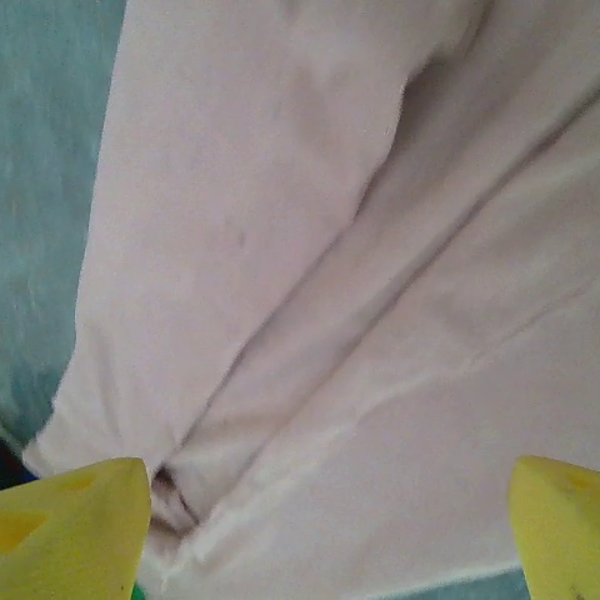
Input: Measure the sideways offset of the pink cloth at (x=421, y=313) from the jaws.
A. left by 1.3 inches
B. right by 1.3 inches
Output: B.
Input: What's the distance to the pink cloth at (x=421, y=313) from the camera position?
A. 1.4 inches
B. 6.6 inches
C. 3.0 inches
D. 14.2 inches
Output: B.
